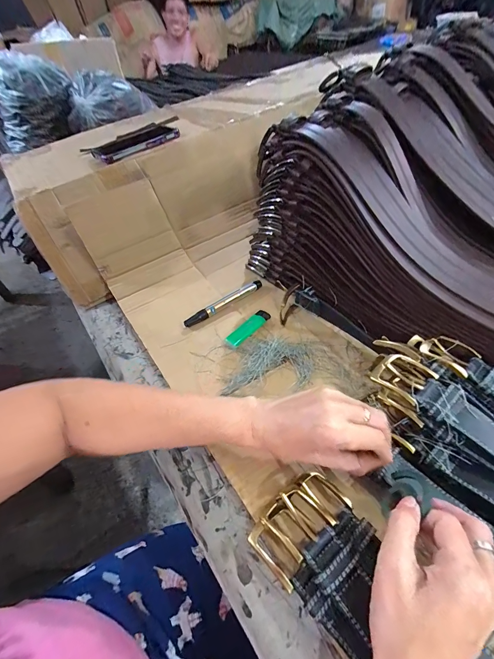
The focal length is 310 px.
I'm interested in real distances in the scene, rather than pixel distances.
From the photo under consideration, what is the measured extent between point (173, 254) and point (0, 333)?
1.81 meters

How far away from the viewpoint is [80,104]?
3.313ft

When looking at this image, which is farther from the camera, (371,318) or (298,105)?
(298,105)

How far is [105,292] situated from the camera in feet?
1.80

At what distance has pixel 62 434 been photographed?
0.944 feet

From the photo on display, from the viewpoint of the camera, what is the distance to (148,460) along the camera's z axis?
1142 mm

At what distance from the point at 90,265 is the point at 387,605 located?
585 mm

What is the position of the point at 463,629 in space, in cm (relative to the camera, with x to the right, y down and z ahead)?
(12.7, 17.6, 18.2)

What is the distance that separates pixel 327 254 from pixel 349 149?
0.463 feet

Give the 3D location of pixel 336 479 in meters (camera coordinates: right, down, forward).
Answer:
(0.091, 0.152, 0.316)

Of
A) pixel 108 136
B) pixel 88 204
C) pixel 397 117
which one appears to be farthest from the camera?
pixel 108 136

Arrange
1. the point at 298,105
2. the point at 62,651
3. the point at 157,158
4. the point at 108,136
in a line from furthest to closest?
the point at 108,136 > the point at 298,105 > the point at 157,158 > the point at 62,651

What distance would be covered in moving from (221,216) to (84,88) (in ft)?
2.70

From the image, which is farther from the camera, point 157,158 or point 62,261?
point 157,158

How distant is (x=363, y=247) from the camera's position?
416 mm

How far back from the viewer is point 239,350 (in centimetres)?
43.8

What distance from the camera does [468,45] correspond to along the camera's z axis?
1.819 ft

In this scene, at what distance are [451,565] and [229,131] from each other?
2.222 ft

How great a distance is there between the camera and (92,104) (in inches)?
38.38

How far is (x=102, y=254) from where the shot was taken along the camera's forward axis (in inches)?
21.00

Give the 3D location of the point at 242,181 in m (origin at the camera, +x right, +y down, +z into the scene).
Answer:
(-0.008, -0.290, 0.611)

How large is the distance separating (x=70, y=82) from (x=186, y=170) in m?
0.78
